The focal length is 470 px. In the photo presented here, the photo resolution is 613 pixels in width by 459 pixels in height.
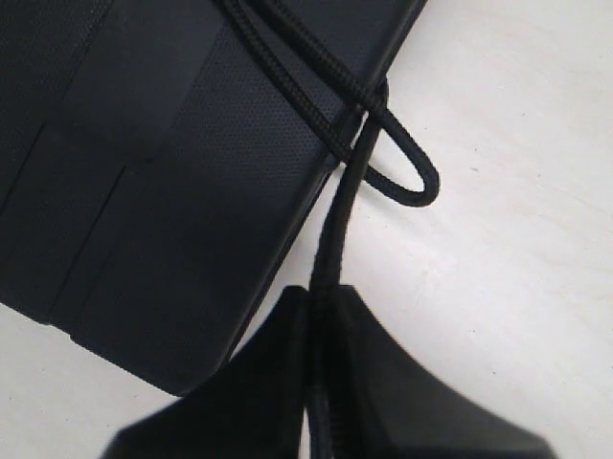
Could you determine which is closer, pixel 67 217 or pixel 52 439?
pixel 67 217

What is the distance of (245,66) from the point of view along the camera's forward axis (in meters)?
0.19

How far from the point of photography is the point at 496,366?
27.0 centimetres

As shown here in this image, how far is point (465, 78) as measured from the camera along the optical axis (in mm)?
268

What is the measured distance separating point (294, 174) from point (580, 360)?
0.20m

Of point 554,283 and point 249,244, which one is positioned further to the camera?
point 554,283

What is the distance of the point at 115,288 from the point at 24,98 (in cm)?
8.6

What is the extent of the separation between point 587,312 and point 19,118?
0.991 ft

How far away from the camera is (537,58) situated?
0.27m

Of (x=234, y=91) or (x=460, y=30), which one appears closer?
(x=234, y=91)

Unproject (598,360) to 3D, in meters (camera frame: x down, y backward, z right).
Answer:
(0.086, -0.271, 0.167)

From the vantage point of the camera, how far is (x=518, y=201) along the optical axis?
0.884 feet

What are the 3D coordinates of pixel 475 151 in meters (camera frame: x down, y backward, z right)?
(-0.033, -0.269, 0.096)

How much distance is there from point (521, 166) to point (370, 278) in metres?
0.11

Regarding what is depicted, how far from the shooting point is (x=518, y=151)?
0.27 metres

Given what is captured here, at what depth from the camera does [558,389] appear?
0.27 metres

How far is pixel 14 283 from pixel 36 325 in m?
0.07

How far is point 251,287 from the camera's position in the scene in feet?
0.66

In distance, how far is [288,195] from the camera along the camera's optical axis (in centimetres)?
19.6

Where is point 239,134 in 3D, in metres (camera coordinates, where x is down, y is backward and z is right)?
(-0.031, -0.193, -0.027)

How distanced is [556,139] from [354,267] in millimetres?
135
